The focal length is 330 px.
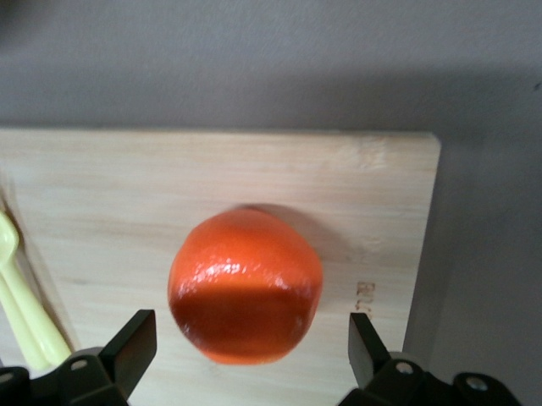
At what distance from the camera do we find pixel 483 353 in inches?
8.44

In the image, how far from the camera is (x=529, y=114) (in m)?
0.156

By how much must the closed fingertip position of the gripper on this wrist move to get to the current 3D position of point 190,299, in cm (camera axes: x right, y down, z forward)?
(-2.7, -2.1, -1.9)

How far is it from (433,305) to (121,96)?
0.227 metres

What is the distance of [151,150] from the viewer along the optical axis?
7.11 inches

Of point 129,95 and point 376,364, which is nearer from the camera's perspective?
point 376,364

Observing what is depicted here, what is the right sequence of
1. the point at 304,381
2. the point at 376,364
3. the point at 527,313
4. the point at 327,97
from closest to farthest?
the point at 376,364 < the point at 327,97 < the point at 527,313 < the point at 304,381

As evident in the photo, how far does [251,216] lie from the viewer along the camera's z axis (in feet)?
0.534

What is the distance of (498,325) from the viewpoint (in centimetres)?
20.4

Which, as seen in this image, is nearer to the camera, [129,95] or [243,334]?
[243,334]

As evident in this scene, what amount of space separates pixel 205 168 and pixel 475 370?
0.222 metres

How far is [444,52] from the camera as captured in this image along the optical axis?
0.152m

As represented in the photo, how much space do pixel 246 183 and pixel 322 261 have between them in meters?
0.063

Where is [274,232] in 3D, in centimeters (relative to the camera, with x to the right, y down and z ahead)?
(0.1, 1.2, 15.3)

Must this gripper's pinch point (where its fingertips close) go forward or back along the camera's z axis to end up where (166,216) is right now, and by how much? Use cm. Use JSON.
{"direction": "forward", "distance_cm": 3.2}

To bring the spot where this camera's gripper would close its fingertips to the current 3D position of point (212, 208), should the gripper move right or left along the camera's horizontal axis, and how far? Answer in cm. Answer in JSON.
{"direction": "left", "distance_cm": 2.5}

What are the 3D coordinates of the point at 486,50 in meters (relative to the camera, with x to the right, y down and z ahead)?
(0.097, -0.072, 0.149)

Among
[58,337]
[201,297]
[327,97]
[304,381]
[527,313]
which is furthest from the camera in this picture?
[58,337]

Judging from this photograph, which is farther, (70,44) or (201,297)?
(70,44)

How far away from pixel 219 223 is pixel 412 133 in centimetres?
10.5

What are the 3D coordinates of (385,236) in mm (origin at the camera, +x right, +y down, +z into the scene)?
(60, 16, 177)

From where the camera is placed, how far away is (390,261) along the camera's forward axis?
18.3 cm

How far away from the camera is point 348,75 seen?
16.2 cm

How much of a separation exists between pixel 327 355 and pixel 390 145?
0.475 ft

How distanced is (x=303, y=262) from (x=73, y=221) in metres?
0.156

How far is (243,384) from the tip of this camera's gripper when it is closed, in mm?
108

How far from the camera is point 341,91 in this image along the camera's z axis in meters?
0.166
